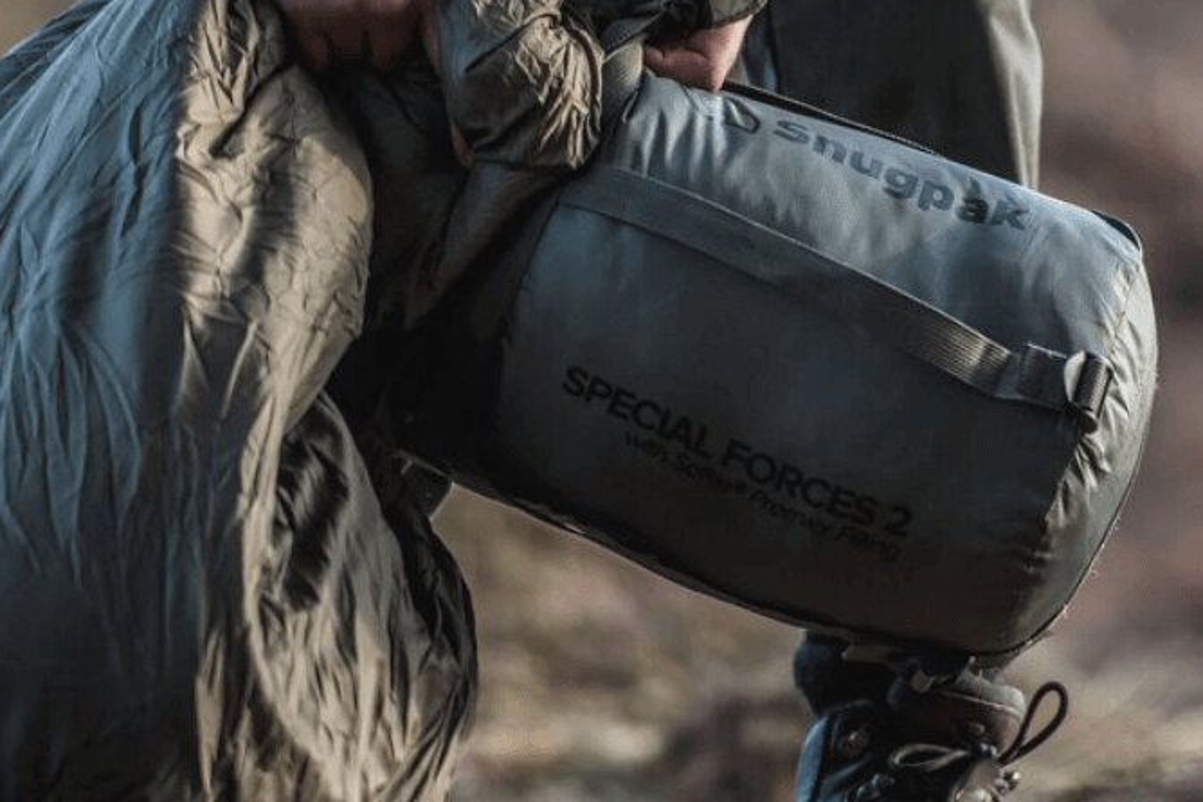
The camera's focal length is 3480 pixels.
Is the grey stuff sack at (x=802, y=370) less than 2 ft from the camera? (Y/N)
N
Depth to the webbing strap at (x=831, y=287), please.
I'd say 4.7 ft.
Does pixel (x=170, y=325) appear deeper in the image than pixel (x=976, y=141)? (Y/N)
N
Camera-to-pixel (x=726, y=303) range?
Approximately 4.7 ft.
